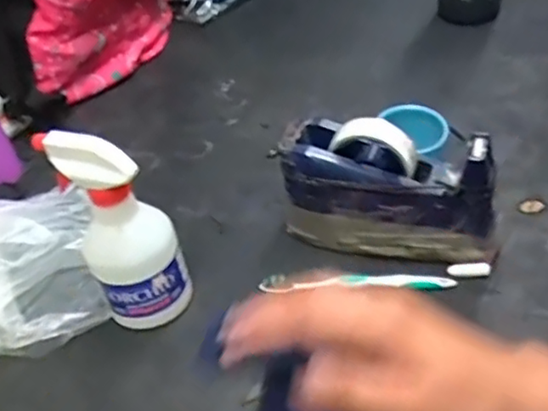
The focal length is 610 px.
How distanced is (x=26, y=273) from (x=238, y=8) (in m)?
0.599

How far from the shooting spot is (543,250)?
58.3 cm

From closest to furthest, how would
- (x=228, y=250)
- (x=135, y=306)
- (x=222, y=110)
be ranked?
(x=135, y=306)
(x=228, y=250)
(x=222, y=110)

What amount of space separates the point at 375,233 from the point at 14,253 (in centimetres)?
35.6

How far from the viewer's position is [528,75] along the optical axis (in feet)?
2.605

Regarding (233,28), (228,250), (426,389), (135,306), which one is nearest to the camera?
(426,389)

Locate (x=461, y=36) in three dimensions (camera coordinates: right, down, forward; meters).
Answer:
(0.288, -0.259, 0.928)

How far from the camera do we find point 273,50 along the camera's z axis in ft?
3.215

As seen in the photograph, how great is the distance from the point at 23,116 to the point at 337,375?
69.4 cm

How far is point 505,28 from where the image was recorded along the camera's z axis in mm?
937

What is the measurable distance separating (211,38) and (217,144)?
1.044 feet

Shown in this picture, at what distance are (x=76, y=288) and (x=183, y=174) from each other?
0.616 feet

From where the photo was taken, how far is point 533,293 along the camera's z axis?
0.547 metres

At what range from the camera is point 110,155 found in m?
0.482

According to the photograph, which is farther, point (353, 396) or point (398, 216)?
point (398, 216)

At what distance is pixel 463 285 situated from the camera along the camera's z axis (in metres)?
0.559

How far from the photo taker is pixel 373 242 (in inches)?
23.33

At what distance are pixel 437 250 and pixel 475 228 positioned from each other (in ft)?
0.139

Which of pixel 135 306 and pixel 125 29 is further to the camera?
pixel 125 29

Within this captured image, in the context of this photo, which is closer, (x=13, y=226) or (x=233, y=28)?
(x=13, y=226)

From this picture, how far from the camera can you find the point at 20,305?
60.5cm

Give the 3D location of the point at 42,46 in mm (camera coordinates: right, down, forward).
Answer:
(-300, -207, 818)

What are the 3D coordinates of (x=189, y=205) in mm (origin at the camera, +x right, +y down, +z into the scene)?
(-95, 0, 697)
